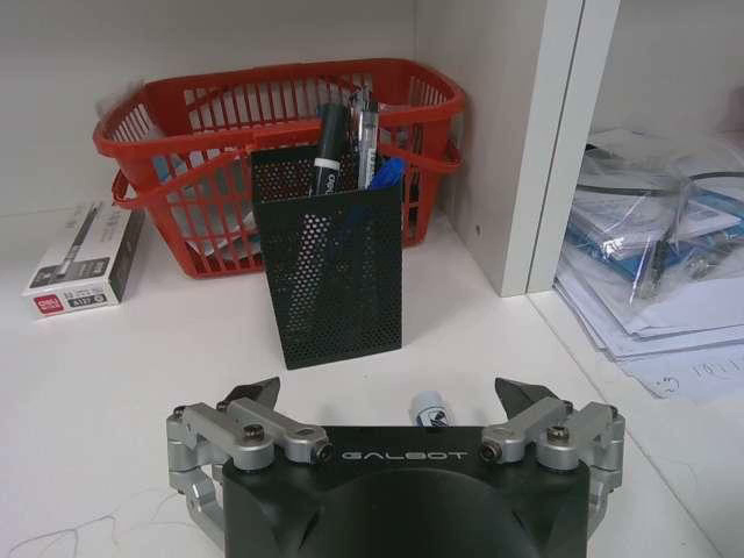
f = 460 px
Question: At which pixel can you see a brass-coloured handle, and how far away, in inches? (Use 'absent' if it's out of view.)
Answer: absent

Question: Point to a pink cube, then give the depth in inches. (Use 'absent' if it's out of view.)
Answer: absent

